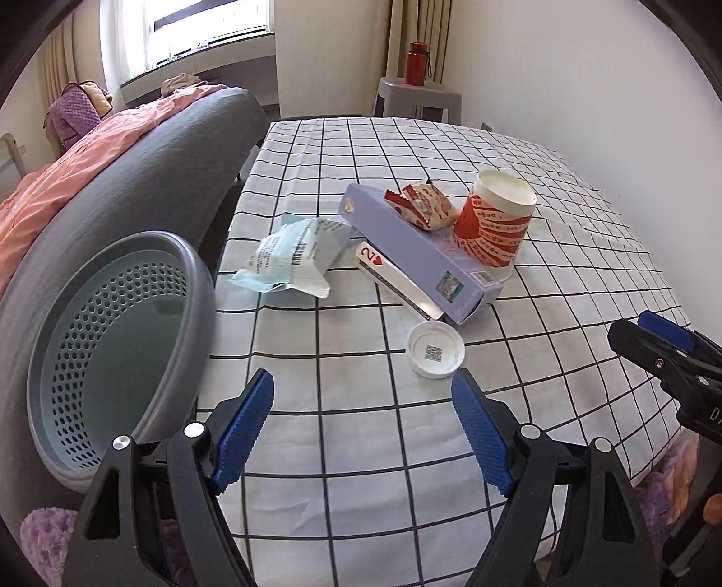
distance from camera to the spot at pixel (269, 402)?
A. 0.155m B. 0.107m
B
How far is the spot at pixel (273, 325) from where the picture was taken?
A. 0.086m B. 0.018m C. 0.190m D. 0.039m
C
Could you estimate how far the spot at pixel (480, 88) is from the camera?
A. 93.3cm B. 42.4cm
A
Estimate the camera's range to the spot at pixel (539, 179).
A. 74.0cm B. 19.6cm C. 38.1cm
C
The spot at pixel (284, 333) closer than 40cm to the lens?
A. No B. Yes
B
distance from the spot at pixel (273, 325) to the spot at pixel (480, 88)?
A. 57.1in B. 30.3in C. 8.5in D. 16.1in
A
